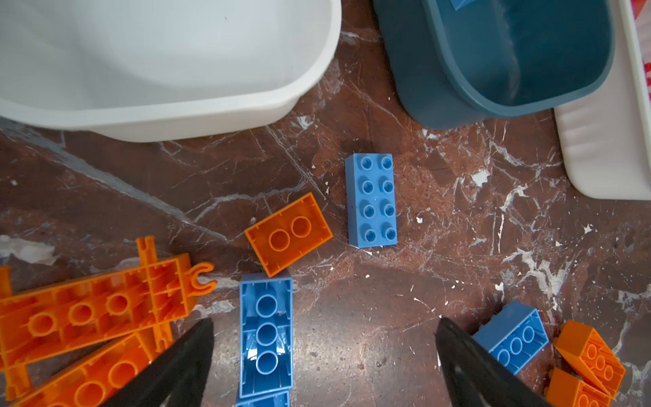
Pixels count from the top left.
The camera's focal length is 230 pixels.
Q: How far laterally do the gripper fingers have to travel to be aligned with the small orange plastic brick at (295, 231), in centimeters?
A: Left: 1.8 cm
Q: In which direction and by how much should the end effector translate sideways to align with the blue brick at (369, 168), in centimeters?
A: Right: 3.4 cm
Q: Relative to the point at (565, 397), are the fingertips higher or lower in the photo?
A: Higher
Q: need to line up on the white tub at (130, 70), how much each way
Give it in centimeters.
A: Left: 12.2 cm, then up: 9.3 cm
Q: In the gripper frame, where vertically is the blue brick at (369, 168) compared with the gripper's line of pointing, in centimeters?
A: Up: 3.5 cm
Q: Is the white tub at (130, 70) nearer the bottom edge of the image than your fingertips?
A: No
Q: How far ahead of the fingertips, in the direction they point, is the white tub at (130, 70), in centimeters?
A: 10.5 cm
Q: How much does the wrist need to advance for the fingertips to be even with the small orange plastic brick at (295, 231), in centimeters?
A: 6.6 cm
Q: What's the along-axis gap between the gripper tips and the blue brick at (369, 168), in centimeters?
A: 9.3 cm
